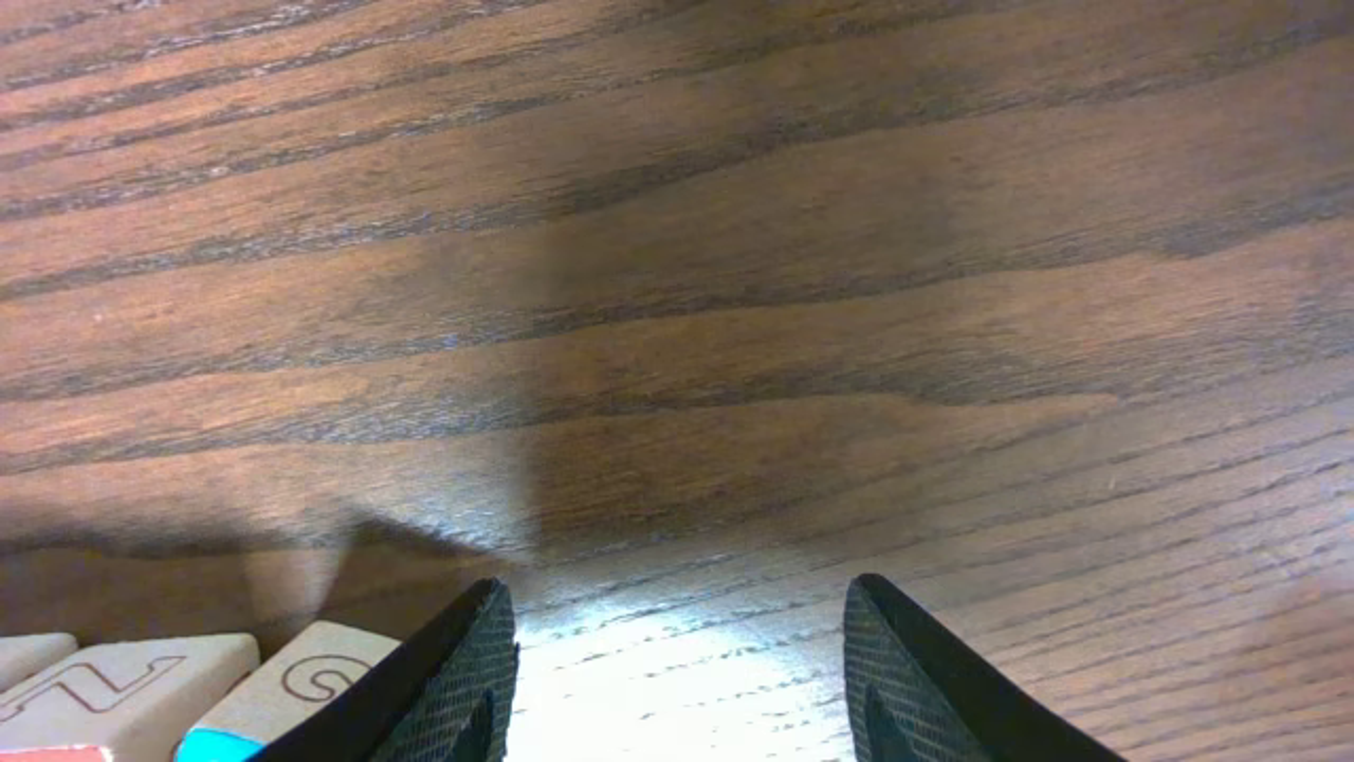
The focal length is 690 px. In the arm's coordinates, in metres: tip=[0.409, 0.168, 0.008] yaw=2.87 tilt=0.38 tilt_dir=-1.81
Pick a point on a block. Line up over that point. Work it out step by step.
Block: at (115, 701)
Going straight down, the gripper lands at: (671, 585)
Gap right in the picture ≈ -0.077 m
Gap up in the picture ≈ -0.011 m
Picture right, in the arm's axes = (cos(yaw), sin(yaw)) = (cos(2.87), sin(2.87)) = (-0.963, 0.268)
Picture up, in the arm's axes = (-sin(yaw), cos(yaw)) = (-0.268, -0.963)
Move = gap right × picture right + gap up × picture up = -0.077 × (-0.963, 0.268) + (-0.011) × (-0.268, -0.963) = (0.077, -0.010) m
New position = tip + move = (0.409, 0.168) + (0.077, -0.010) = (0.486, 0.158) m
Length of the move = √(0.077² + (-0.010)²) = 0.078 m
Already lined up (within 0.02 m)? 0.078 ≥ 0.02, so no
